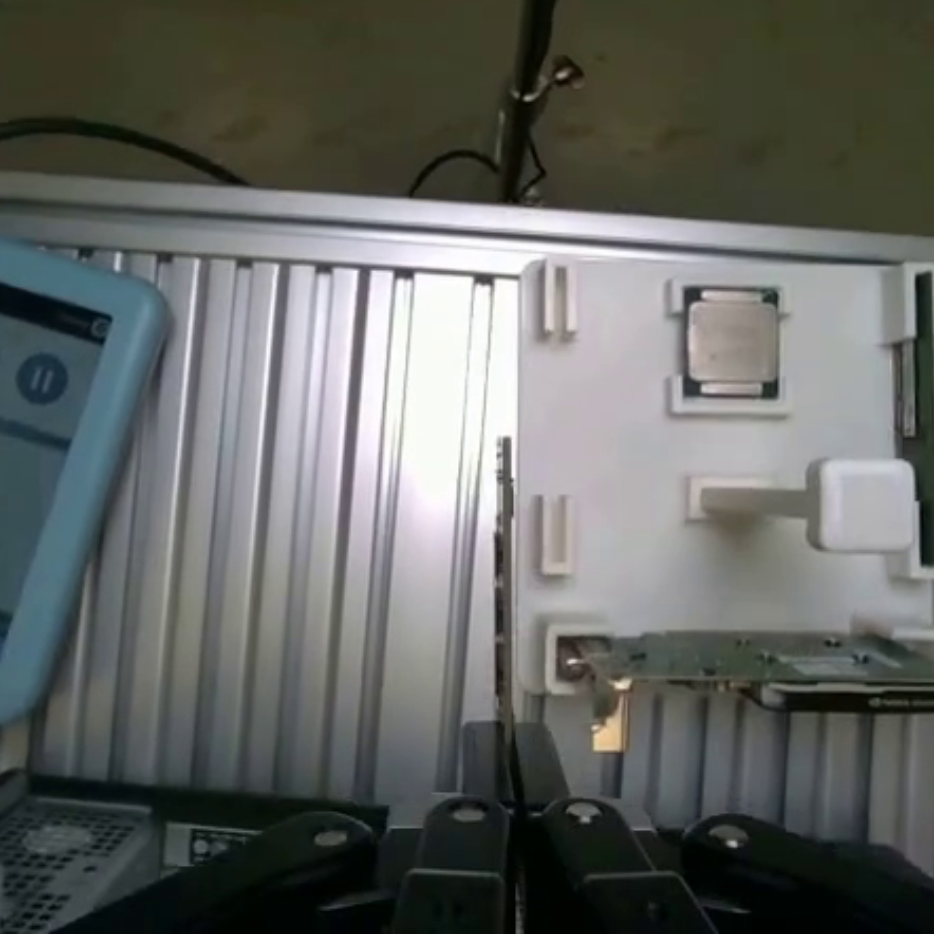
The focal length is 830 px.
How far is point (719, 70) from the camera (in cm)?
132.9
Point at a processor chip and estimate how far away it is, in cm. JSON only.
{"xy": [732, 326], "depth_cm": 38.9}
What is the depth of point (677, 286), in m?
0.394
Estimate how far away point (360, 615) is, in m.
0.402
